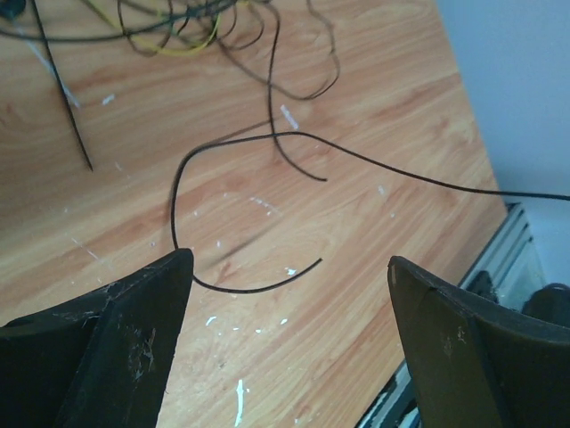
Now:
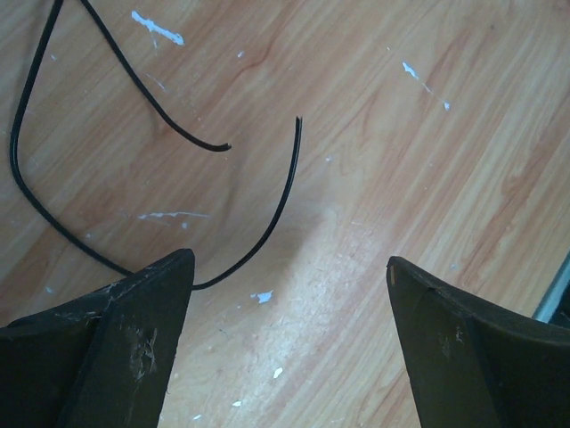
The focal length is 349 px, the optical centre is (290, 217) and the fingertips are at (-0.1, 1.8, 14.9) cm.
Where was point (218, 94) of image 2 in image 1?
[304, 158]
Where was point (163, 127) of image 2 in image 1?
[277, 160]
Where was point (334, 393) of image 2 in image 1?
[306, 351]
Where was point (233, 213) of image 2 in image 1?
[296, 215]
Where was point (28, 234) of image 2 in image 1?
[200, 179]
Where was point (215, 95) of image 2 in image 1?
[303, 158]
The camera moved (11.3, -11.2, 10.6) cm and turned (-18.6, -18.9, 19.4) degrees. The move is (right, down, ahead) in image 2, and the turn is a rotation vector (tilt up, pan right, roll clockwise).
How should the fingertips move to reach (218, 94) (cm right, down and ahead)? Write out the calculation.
Match in image 1: (304, 158)
Lens distortion: small
Without the rotation = (304, 158) rotated by (18.6, 18.9, -19.4) degrees = (386, -1)
Parallax in x = 386 - 218 = 168 px
Pixels from centre = 386 - 290 = 96 px
Depth = (focal length * move right - pixels from centre * move ahead) / parallax = (349 * 11.3 - 96 * 10.6) / 168 = (3943.7 - 1017.6) / 168 = 2926.1 / 168 = 17.4 cm
Right of the camera = (x - centre x) * depth / focal length = (218 - 290) * 17.4 / 349 = -3.6 cm
Down from the camera = (y - centre y) * depth / focal length = (94 - 217) * 17.4 / 349 = -6.1 cm
From the fingertips = (right, down, depth) - fingertips = (-3.6, -6.1, 17.4) - (-0.1, 1.8, 14.9) = (-3.5, -7.9, 2.5) cm
If I closed now, would that point be between the fingertips? no
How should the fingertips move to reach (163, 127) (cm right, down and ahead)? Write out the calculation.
Match in image 1: (277, 160)
Lens distortion: small
Without the rotation = (277, 160) rotated by (18.6, 18.9, -19.4) degrees = (356, 17)
Parallax in x = 356 - 163 = 193 px
Pixels from centre = 356 - 290 = 66 px
Depth = (focal length * move right - pixels from centre * move ahead) / parallax = (349 * 11.3 - 66 * 10.6) / 193 = (3943.7 - 699.6) / 193 = 3244.1 / 193 = 16.8 cm
Right of the camera = (x - centre x) * depth / focal length = (163 - 290) * 16.8 / 349 = -6.1 cm
Down from the camera = (y - centre y) * depth / focal length = (127 - 217) * 16.8 / 349 = -4.3 cm
From the fingertips = (right, down, depth) - fingertips = (-6.1, -4.3, 16.8) - (-0.1, 1.8, 14.9) = (-6.0, -6.1, 1.9) cm
If I closed now, would that point be between the fingertips? no
